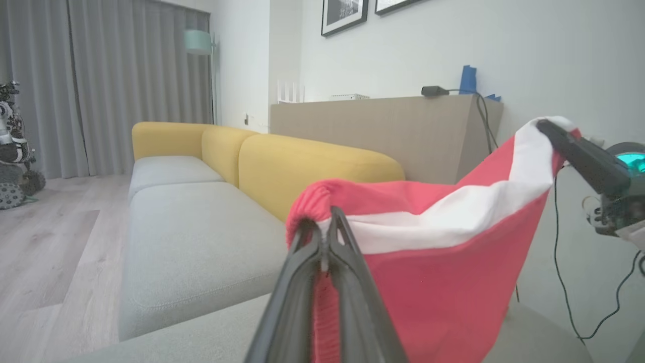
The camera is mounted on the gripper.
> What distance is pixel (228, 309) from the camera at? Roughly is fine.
The distance from the camera to pixel (228, 309) is 0.52 m.
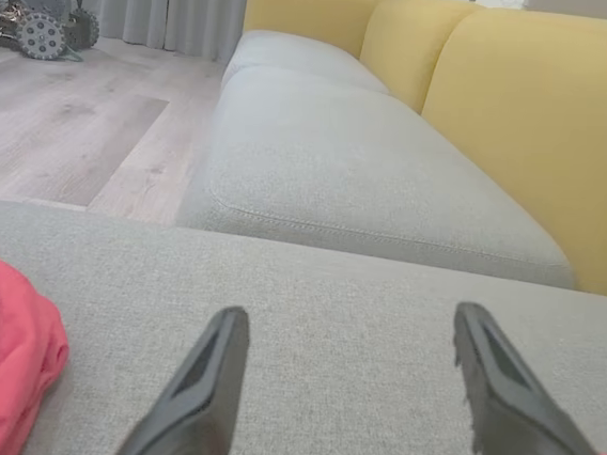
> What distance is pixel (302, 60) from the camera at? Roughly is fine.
The distance from the camera to pixel (302, 60) is 1.92 m.
